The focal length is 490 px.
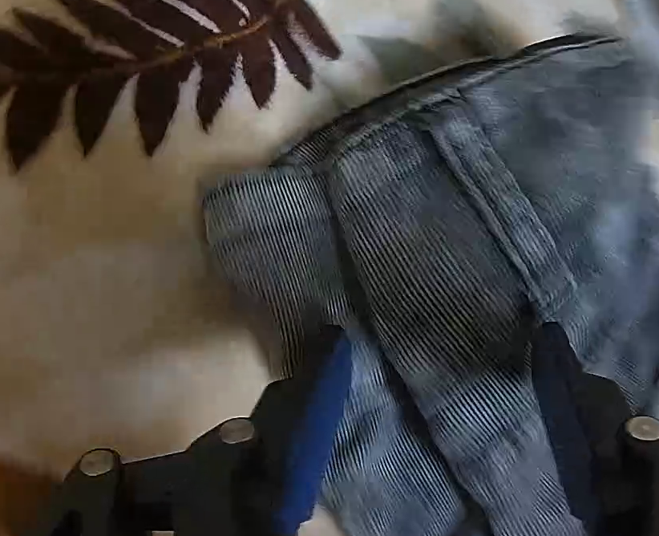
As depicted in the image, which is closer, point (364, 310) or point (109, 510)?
point (109, 510)

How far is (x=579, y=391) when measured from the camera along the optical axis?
0.083 metres

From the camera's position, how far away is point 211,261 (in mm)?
110

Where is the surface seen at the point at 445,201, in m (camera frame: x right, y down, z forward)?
(0.028, -0.016, 0.115)

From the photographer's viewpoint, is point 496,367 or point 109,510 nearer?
point 109,510

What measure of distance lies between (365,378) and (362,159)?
53 mm

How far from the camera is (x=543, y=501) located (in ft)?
0.363

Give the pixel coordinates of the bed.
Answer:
[34,303]

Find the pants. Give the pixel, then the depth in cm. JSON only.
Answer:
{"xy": [475, 223], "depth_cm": 11.5}

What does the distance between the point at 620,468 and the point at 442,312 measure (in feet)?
0.195

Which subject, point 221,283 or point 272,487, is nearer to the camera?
point 272,487

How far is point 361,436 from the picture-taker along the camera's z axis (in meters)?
0.117

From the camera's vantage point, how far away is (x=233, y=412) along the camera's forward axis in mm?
109

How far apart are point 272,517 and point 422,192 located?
80mm

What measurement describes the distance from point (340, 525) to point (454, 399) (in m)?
0.048

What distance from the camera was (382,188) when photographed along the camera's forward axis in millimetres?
116

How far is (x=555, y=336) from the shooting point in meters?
0.100

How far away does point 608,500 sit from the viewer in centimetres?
6.1

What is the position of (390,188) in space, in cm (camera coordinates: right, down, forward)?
(1.4, -1.9, 11.6)
